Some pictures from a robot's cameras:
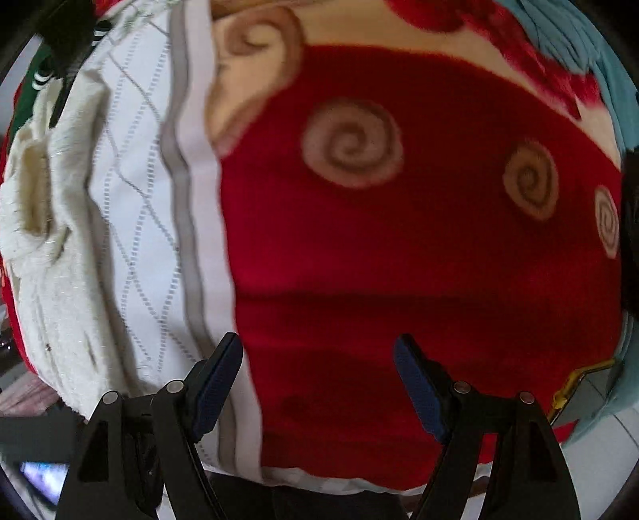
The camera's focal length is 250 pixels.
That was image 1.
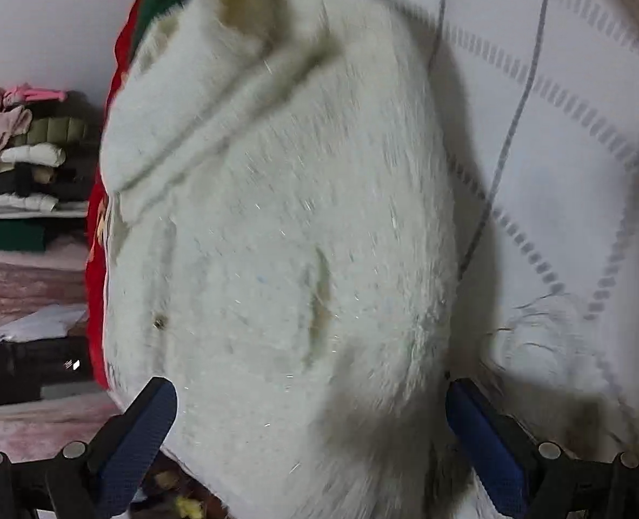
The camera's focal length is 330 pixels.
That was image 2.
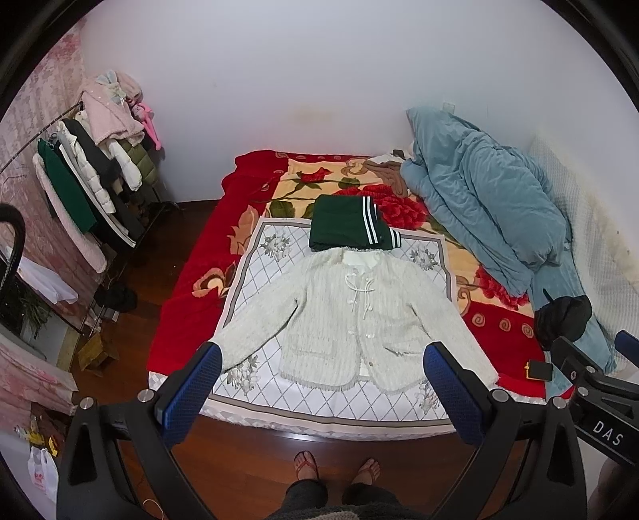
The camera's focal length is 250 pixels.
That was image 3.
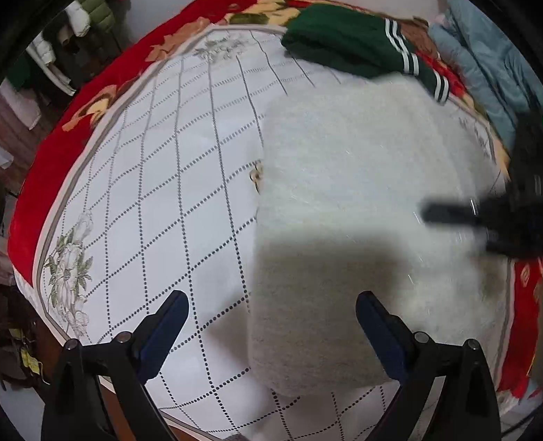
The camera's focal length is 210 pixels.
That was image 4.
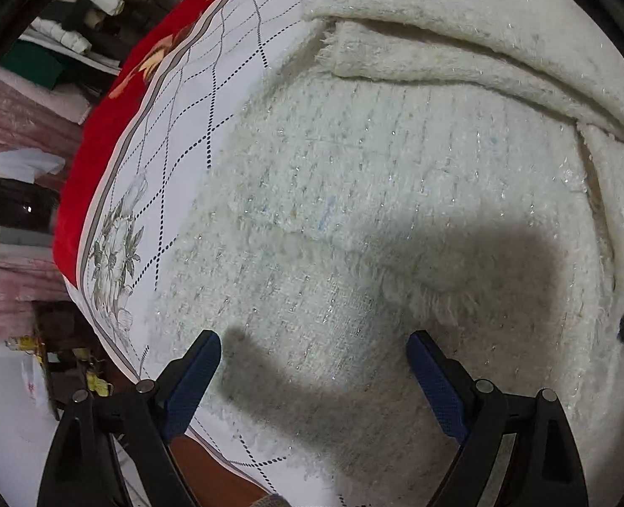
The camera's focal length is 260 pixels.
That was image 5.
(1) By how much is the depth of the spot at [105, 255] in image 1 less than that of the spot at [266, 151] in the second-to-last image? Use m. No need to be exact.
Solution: 0.09
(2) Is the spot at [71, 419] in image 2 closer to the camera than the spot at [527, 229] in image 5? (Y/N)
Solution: N
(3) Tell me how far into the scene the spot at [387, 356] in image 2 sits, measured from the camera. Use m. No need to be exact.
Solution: 0.10
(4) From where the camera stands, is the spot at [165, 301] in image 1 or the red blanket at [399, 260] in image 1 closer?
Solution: red blanket at [399, 260] in image 1
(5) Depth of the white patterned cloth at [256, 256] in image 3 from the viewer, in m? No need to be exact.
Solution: 0.96
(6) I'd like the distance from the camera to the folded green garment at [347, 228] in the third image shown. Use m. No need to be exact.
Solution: 0.95
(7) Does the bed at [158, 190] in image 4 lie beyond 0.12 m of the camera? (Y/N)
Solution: Y
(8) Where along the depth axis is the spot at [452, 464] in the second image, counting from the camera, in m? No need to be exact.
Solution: 0.09
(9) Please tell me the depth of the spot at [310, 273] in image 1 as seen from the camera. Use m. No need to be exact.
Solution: 0.13
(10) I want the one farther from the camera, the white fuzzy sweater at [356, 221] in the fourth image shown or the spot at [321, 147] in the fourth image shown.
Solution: spot at [321, 147] in the fourth image shown
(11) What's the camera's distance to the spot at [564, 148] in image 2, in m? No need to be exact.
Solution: 0.07
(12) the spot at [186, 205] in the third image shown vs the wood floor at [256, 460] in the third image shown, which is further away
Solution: spot at [186, 205] in the third image shown
